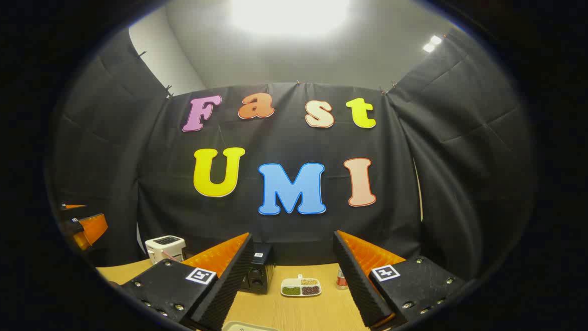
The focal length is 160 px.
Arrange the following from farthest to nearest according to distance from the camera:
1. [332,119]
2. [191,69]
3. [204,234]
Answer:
[191,69], [332,119], [204,234]

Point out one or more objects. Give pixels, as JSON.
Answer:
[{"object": "table", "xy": [314, 314]}, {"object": "toaster", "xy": [165, 247]}]

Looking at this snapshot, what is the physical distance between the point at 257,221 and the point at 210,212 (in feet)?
0.858

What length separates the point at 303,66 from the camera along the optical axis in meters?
2.155

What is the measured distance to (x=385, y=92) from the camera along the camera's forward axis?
1060 mm

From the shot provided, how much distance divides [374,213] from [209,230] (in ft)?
2.961

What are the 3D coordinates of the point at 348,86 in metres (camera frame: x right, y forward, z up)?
(0.424, 1.054, 0.689)

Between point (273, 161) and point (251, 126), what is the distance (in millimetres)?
269

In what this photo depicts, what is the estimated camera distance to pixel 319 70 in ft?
7.187

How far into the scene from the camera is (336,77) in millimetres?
2296

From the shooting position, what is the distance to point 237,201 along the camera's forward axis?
2.477 ft

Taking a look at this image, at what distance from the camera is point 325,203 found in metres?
0.781

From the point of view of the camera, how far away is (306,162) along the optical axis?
830 millimetres

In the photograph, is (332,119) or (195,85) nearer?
(332,119)

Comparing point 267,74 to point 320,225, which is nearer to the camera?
point 320,225

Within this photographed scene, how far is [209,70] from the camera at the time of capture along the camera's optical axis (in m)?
2.083

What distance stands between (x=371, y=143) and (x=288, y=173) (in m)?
0.548

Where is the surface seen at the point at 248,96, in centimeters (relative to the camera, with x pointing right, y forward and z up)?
(-29.6, 93.8, 51.7)
